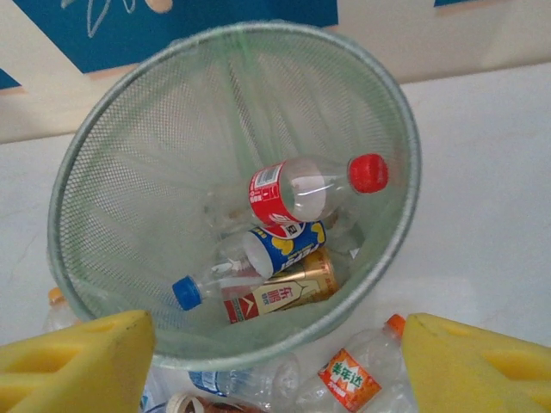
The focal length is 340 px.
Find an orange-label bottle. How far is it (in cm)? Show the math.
Pixel: (351, 375)
Edges: (334, 396), (363, 367)
Span in the image = sqrt((363 - 334)^2 + (396 - 367)^2) = 41 px
Actual span ≈ 4.2 cm
Distance = focal length * actual span / span in the image = 340 * 4.2 / 41 = 34.8 cm
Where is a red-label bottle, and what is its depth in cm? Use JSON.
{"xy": [301, 192], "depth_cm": 29.9}
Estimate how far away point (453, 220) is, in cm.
45.0
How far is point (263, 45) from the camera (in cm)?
29.1
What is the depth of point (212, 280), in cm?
34.1
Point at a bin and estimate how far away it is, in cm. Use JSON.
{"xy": [129, 189], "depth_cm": 31.7}
